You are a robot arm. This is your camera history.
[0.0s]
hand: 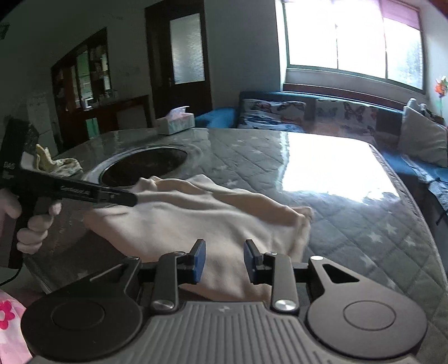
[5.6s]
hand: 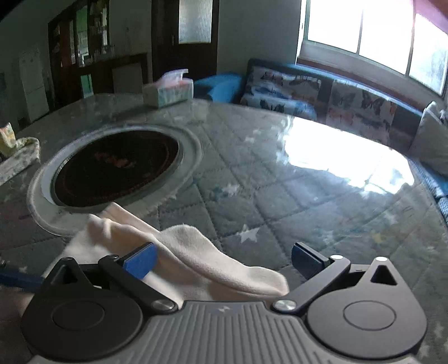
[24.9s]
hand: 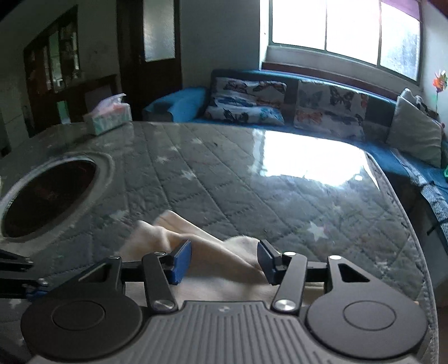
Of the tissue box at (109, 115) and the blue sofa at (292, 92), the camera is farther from the blue sofa.
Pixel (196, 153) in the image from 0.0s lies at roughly 20.5 inches from the camera.
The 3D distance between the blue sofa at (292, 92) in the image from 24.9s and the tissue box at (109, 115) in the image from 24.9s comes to 57.5 inches.
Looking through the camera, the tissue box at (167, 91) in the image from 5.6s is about 18.9 inches away.
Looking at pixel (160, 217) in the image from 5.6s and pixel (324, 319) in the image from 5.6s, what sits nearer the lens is pixel (324, 319) in the image from 5.6s.
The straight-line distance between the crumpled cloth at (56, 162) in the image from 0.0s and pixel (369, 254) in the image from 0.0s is 32.4 inches.
